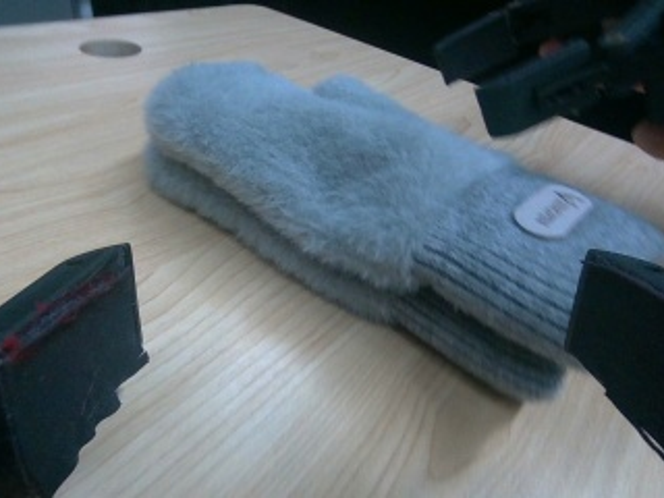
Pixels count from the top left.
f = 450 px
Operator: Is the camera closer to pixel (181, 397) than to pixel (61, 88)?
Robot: yes
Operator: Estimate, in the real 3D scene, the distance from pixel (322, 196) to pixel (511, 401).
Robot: Looks like 4.0 inches.
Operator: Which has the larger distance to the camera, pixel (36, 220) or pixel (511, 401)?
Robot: Pixel (36, 220) is more distant.
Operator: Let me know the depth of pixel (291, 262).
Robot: Estimated at 7.6 inches.
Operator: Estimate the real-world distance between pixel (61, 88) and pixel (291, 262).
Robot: They're about 9.4 inches apart.
